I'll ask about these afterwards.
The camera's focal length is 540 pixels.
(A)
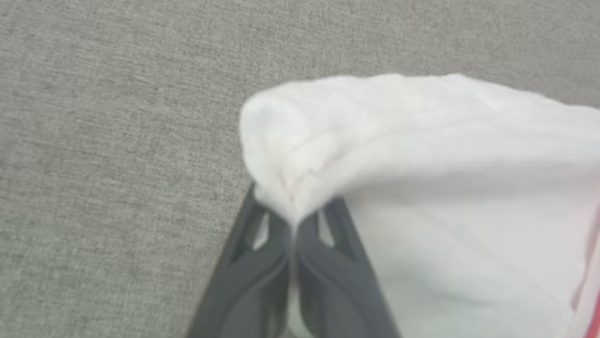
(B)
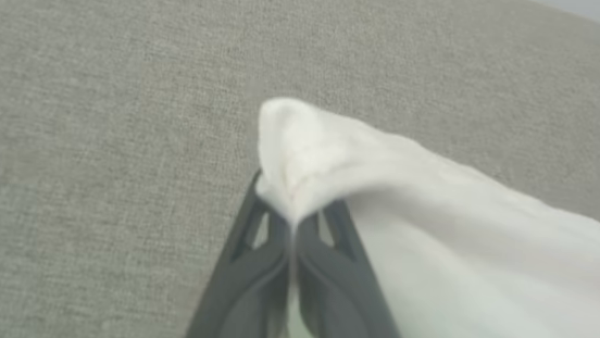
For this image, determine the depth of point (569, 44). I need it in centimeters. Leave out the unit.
35.8
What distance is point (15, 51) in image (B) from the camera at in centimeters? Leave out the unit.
21.2
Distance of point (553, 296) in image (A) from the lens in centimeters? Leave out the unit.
13.4
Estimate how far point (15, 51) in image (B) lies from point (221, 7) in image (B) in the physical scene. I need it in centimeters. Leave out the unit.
10.1
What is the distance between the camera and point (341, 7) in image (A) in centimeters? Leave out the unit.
24.7
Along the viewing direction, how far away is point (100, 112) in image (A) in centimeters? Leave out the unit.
18.2
